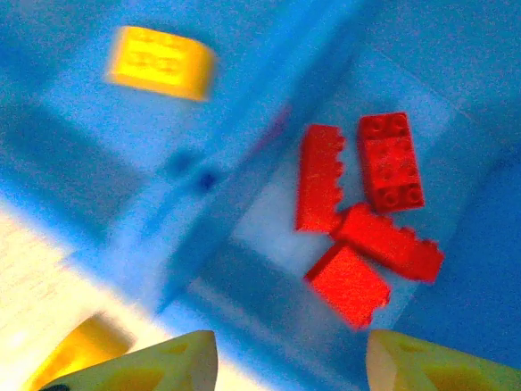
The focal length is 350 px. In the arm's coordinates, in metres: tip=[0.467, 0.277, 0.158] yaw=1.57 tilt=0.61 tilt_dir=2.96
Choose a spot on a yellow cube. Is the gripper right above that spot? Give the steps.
Yellow cube: at (163, 62)
Spot straight below the gripper: (265, 299)
Offset right in the image: about -0.064 m
Offset up in the image: about 0.148 m
Image right, in the arm's axes = (cos(yaw), sin(yaw)) = (cos(1.57), sin(1.57)) = (0.001, 1.000)
Image up, in the arm's axes = (-sin(yaw), cos(yaw)) = (-1.000, 0.001)
Move = offset right * image right + offset up * image up = -0.064 * (0.001, 1.000) + 0.148 * (-1.000, 0.001) = (-0.148, -0.064) m
New position = tip + move = (0.467, 0.277) + (-0.148, -0.064) = (0.319, 0.213) m
Length of the move = sqrt((-0.148)^2 + (-0.064)^2) = 0.161 m
Lined up (within 0.02 m)? 0.161 >= 0.02, so no
